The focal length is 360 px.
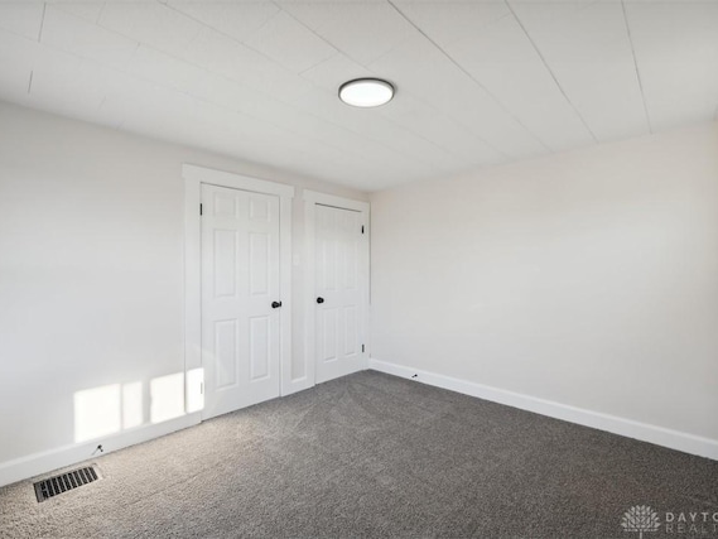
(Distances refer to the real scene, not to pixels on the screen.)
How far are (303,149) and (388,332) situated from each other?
250cm

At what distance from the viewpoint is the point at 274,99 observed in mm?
2190

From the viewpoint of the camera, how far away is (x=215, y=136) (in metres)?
2.81

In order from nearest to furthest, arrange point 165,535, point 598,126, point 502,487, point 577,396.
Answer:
point 165,535
point 502,487
point 598,126
point 577,396

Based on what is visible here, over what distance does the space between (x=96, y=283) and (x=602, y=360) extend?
395 cm

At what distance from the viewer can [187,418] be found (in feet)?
9.88

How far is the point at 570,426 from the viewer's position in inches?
120

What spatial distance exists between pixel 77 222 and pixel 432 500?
9.51ft

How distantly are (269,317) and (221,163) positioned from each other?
5.01 feet

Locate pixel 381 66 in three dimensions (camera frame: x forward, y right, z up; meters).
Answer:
(1.84, 0.12, 1.03)

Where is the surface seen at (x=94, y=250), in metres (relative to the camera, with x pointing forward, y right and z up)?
(2.54, -1.87, 0.13)

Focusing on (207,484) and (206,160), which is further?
(206,160)

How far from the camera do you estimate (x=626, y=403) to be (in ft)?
9.40

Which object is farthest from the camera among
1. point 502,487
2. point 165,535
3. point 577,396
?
point 577,396

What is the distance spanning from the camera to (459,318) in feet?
12.8

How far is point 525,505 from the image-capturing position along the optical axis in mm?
2016

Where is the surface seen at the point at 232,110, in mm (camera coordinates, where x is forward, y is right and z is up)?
(2350, -823, 1036)

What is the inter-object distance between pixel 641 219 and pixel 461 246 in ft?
5.06

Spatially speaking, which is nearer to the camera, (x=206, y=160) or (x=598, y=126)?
(x=598, y=126)

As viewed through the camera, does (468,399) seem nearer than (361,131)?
No

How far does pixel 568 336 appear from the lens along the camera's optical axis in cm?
316

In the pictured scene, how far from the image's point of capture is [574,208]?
312 centimetres

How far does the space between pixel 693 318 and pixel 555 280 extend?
937 mm
